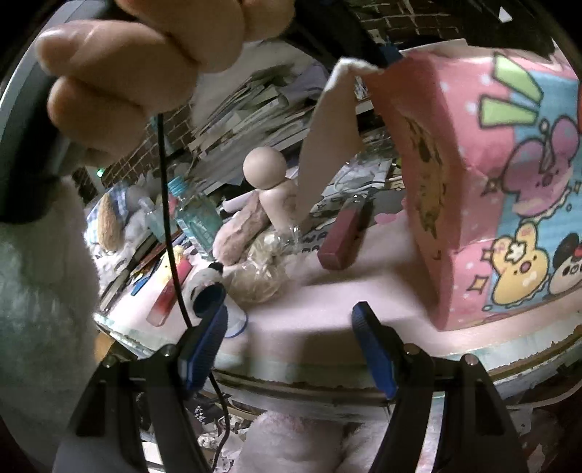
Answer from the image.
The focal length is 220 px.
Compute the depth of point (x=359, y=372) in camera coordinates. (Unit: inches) 4 inches.
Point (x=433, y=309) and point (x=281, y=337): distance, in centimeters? 10 centimeters.
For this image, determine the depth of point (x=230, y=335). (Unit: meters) 0.16 meters.
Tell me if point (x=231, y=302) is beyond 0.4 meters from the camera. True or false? False.
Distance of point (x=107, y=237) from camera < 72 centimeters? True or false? True.
